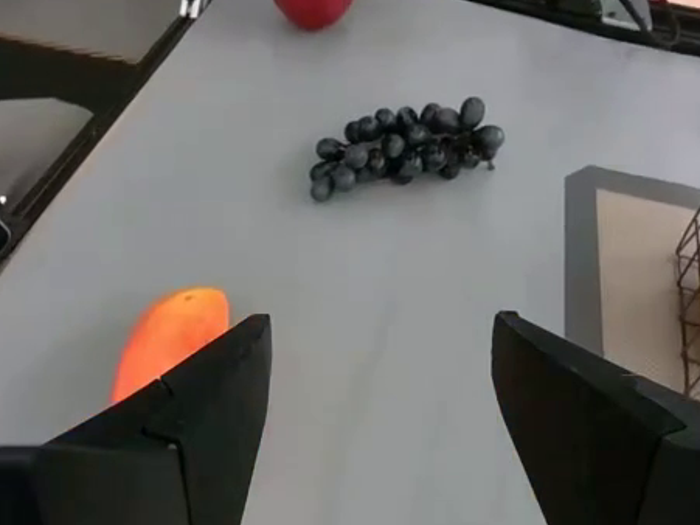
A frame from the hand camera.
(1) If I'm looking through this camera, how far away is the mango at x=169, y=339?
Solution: It's 255 mm away.
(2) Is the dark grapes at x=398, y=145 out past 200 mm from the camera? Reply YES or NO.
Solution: YES.
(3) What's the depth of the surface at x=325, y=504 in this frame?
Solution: The depth is 266 mm.
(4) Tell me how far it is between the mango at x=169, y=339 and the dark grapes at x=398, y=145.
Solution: About 207 mm, straight-line.
